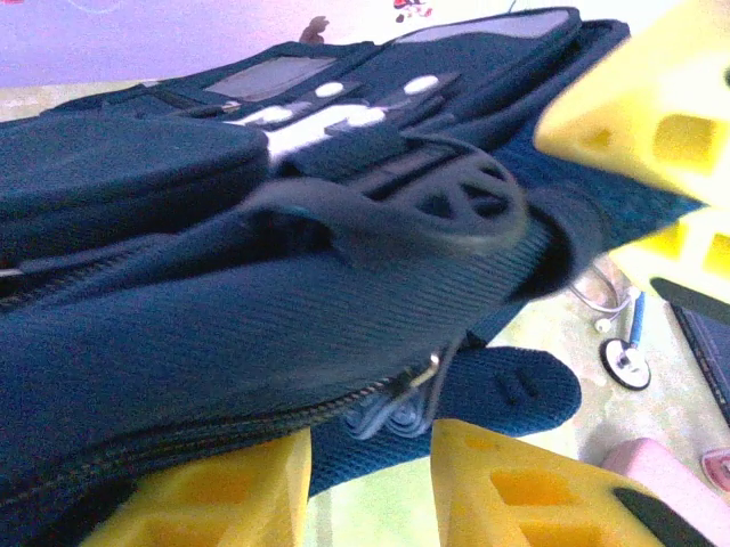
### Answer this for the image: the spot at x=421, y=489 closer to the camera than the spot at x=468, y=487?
no

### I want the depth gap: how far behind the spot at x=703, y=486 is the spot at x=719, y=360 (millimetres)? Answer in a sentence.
The extra depth of the spot at x=719, y=360 over the spot at x=703, y=486 is 113 millimetres.

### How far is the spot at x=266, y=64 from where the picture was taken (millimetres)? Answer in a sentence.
From where the picture was taken, the spot at x=266, y=64 is about 302 millimetres away.

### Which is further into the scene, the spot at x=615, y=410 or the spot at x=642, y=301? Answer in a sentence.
Of the spot at x=615, y=410 and the spot at x=642, y=301, the one with the larger depth is the spot at x=642, y=301.

